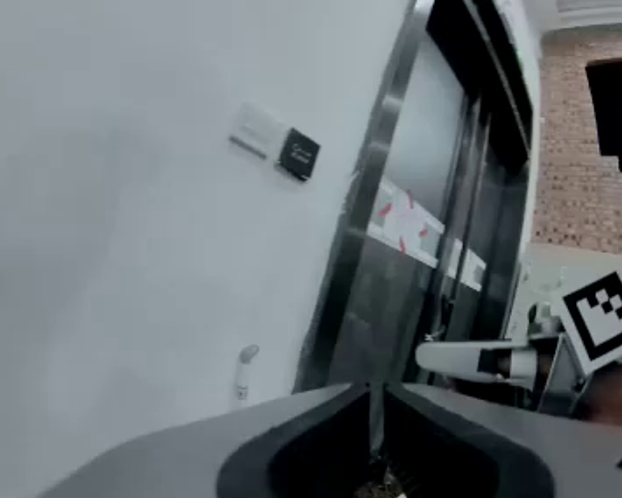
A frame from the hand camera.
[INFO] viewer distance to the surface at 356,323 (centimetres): 100.7
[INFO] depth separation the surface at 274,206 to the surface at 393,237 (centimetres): 53.6
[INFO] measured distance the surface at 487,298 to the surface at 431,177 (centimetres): 138.9
